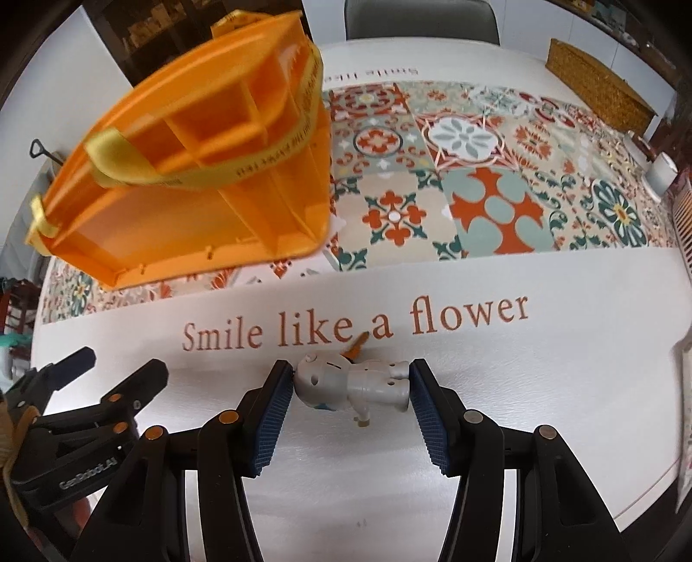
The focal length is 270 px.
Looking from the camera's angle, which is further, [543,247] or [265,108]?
[543,247]

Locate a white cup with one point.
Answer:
[661, 172]

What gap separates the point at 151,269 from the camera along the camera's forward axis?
209 millimetres

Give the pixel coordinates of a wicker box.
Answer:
(596, 82)

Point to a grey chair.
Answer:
(421,19)

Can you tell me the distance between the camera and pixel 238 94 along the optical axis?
0.241 ft

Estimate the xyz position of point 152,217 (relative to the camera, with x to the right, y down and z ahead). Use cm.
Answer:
(-14.4, -5.8, 14.8)

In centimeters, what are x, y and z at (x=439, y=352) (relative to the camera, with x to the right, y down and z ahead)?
(5.8, 3.6, 16.6)

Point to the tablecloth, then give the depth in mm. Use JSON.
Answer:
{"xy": [475, 182], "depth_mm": 205}

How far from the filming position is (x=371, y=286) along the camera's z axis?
187 mm

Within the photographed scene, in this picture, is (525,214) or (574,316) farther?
(525,214)

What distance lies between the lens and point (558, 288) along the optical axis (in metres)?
0.17

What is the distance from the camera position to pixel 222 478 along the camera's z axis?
0.05 m

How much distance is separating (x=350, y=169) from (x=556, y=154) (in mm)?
248

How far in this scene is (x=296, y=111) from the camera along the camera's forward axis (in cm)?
11.4

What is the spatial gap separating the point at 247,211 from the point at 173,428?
0.616 feet

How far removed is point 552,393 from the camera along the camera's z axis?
0.464ft

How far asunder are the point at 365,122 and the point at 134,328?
1.102 ft

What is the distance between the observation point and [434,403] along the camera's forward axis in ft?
0.26

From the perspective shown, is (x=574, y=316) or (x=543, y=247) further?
(x=543, y=247)

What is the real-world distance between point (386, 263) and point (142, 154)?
170mm
